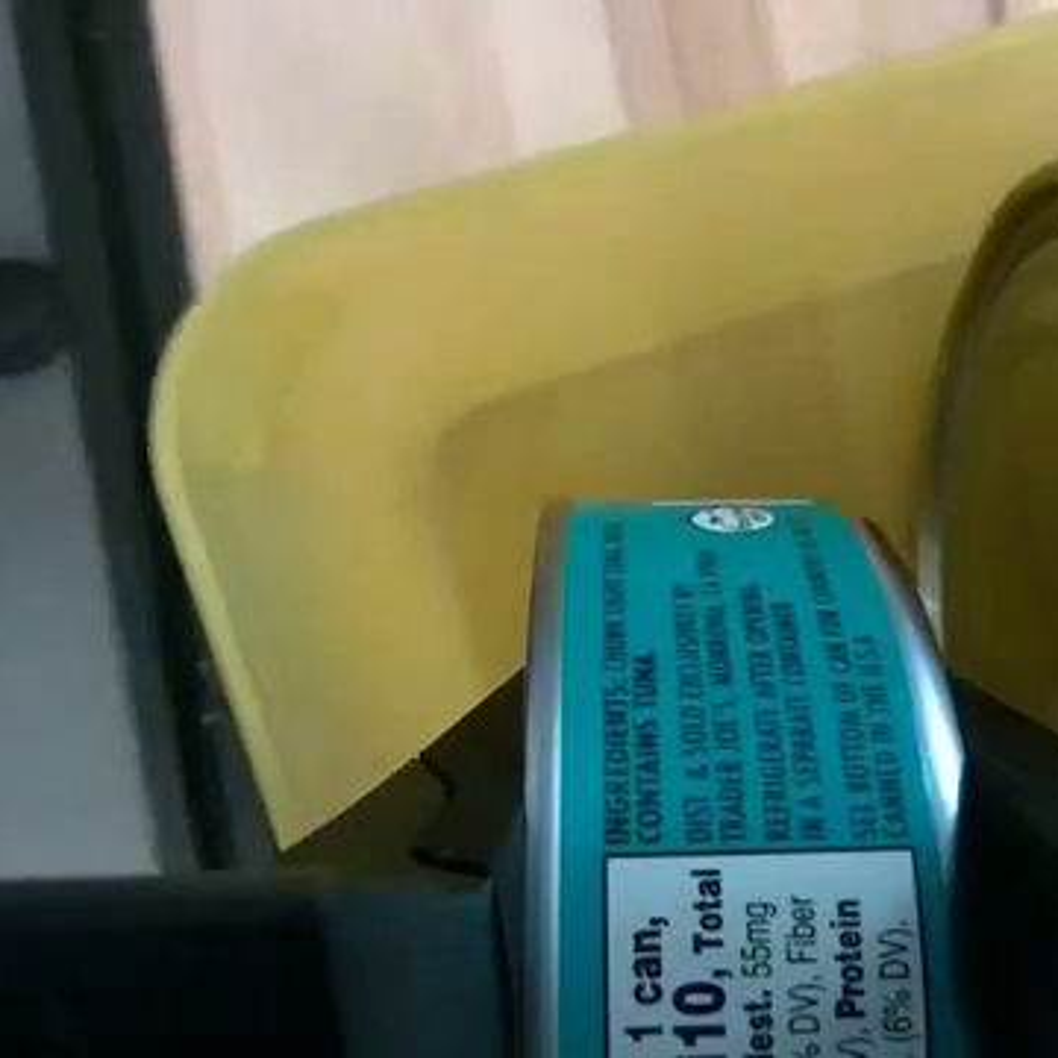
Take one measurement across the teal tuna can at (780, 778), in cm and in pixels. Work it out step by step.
True span ≈ 3.2 cm
Edges: (527, 778), (959, 778)
Apparent span = 959 - 527 = 432 px
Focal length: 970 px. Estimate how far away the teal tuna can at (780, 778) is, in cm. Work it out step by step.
Distance = focal length · true span / apparent span = 970 · 3.2 / 432 = 7.2 cm
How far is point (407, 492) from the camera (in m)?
0.14
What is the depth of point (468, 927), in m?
0.05
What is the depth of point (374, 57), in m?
0.15
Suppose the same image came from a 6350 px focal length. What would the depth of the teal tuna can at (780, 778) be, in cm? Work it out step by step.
Distance = focal length · true span / apparent span = 6350 · 3.2 / 432 = 47.0 cm
